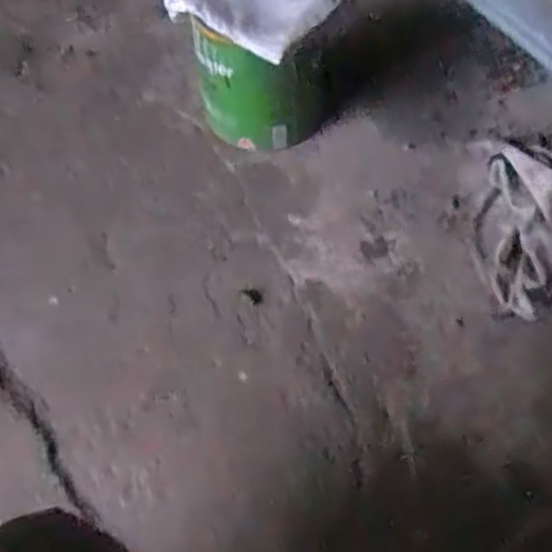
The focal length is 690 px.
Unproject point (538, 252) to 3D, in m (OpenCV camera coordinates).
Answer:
(0.289, -0.028, 0.749)

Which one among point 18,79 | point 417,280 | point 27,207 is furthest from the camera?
point 18,79

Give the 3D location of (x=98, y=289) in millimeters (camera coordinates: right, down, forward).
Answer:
(-207, 13, 822)

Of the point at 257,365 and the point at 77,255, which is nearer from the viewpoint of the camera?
the point at 257,365

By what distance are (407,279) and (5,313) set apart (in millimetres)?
461

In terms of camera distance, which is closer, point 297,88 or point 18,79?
point 297,88

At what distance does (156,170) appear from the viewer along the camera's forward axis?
0.899m

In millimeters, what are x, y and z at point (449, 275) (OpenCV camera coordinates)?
(200, -3, 791)

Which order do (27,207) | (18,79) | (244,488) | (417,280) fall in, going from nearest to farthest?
(244,488)
(417,280)
(27,207)
(18,79)

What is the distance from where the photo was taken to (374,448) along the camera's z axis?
712mm

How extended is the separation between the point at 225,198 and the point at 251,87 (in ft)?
0.462

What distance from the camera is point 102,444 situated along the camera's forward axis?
0.743 meters

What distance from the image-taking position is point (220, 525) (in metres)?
0.707

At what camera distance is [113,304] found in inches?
31.96

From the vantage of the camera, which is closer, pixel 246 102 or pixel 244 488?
pixel 244 488

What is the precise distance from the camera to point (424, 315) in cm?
77.3

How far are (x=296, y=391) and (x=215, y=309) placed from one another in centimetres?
13.2

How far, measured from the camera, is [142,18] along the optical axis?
105.5 cm

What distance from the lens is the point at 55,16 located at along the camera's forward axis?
1.017m

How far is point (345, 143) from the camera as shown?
2.908ft

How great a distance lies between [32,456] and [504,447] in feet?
1.575

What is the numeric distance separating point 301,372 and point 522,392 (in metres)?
0.232

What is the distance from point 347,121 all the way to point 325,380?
34.3cm
